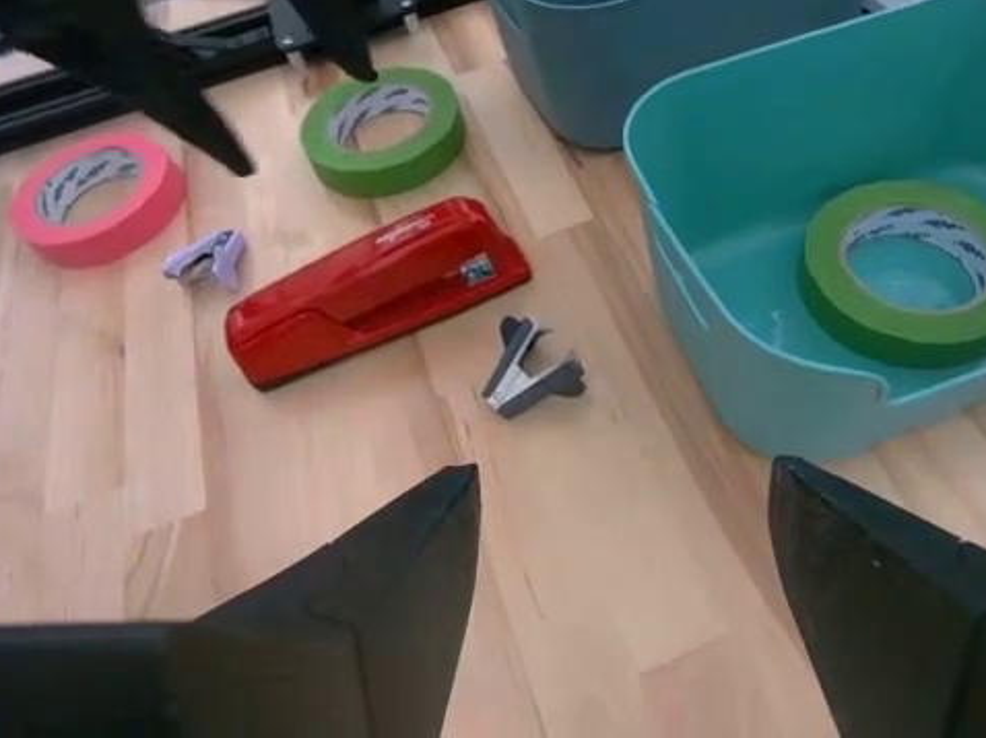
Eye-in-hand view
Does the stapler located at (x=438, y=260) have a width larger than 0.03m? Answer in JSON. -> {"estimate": true}
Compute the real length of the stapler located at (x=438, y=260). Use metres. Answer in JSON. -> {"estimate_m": 0.170}
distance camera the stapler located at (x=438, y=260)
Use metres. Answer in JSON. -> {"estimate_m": 0.385}
